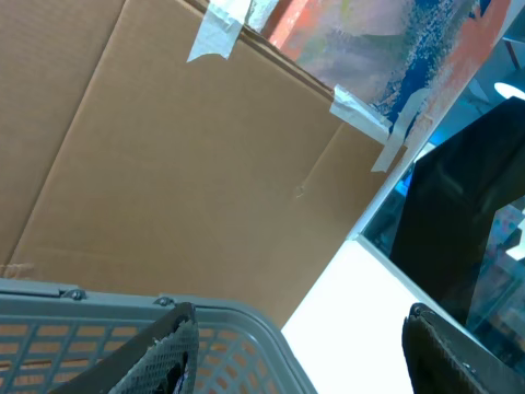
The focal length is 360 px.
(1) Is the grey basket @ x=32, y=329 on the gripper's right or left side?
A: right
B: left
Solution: B
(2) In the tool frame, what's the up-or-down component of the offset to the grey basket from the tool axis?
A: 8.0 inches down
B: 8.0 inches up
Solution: A
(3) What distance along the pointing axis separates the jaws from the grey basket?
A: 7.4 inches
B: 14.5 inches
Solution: A
